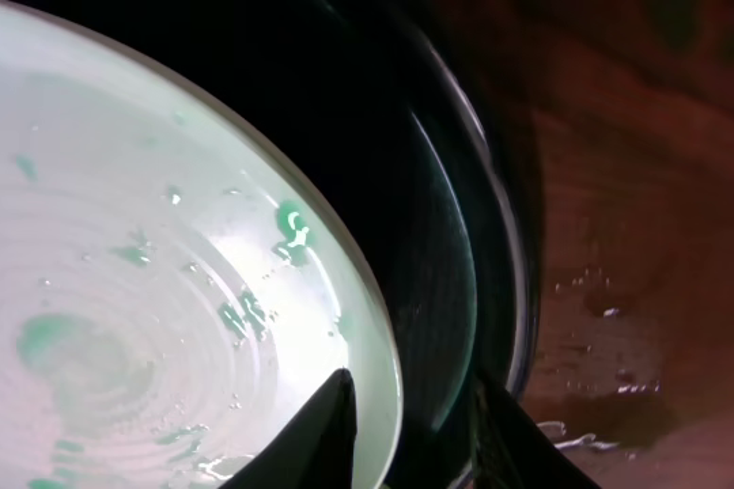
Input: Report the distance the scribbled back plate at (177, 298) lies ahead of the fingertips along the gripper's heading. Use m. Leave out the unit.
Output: 0.028
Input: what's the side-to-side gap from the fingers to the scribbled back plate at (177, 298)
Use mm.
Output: left by 61
